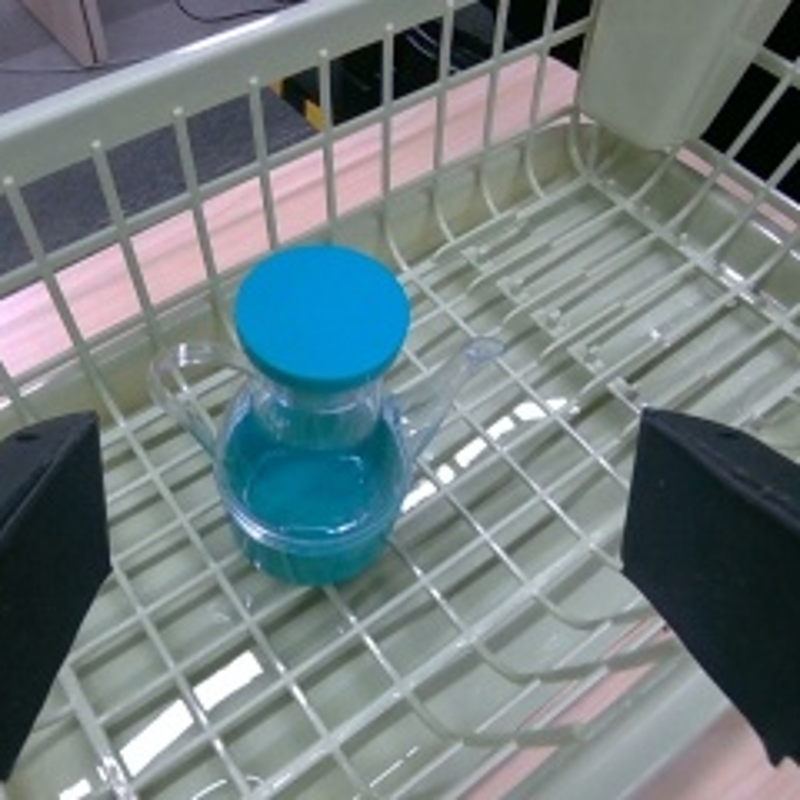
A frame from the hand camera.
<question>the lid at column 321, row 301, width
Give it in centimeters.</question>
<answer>4.1</answer>
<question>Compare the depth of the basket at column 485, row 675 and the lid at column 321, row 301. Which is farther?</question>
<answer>basket</answer>
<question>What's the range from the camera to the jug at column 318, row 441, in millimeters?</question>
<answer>195</answer>
